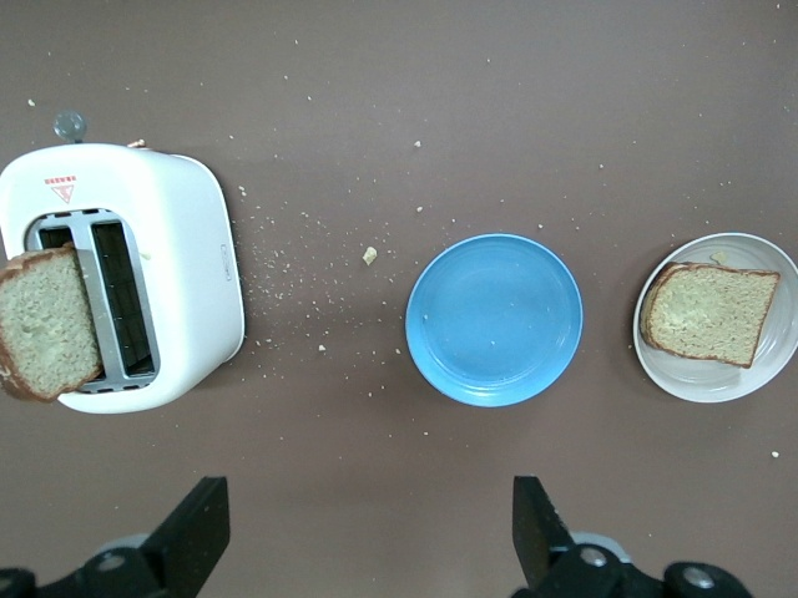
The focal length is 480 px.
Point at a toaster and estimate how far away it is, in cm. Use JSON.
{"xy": [142, 212], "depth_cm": 37.2}
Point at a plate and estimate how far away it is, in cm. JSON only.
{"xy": [494, 308], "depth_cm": 55.0}
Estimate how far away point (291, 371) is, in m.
0.569
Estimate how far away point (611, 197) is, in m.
0.536
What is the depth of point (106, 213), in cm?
37.3
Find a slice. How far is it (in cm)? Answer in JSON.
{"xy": [705, 310], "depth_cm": 54.3}
